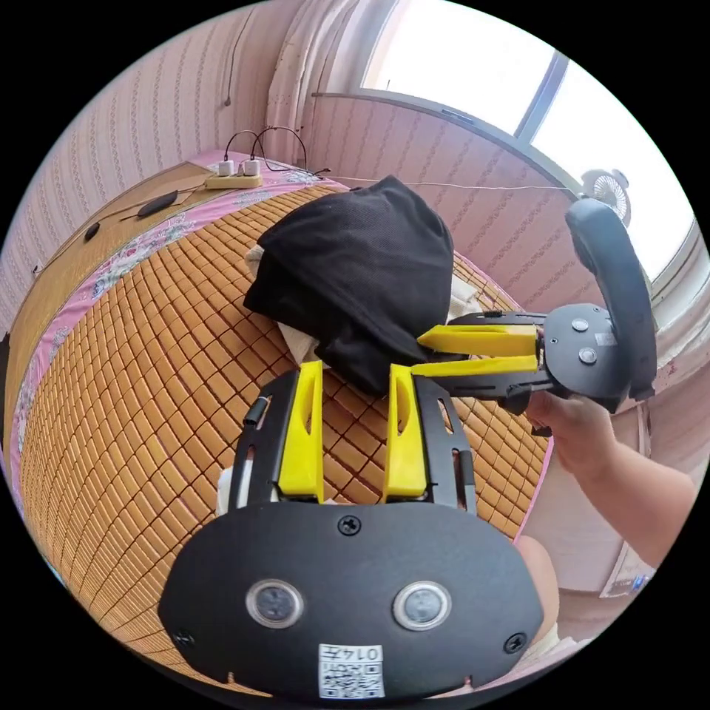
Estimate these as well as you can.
- What's the z-distance of pixel (376, 529) from the camera? Give it in cm. Reply in plain English.
- Measured from the camera, pixel (376, 529) is 4.5 cm away.
- what is distance of pixel (367, 521) to the camera
Give it in cm. Reply in plain English.
- The distance from the camera to pixel (367, 521) comes out to 4.6 cm.
- I want to know how far pixel (381, 509) is from pixel (367, 521). Give it in cm. Reply in plain English.
- distance from pixel (381, 509) to pixel (367, 521) is roughly 0.5 cm
- Work out how far pixel (337, 513) is from the camera's viewpoint. Give it in cm. Reply in plain English.
- Looking through the camera, pixel (337, 513) is about 4.8 cm away.
- Please report the distance between the lens and pixel (377, 526). Give it in cm. Reply in plain English.
- Measured from the camera, pixel (377, 526) is 4.5 cm away.
- Give me the depth of pixel (430, 509). Give it in cm. Reply in plain English.
- Relative to the camera, pixel (430, 509) sits at a depth of 4.9 cm.
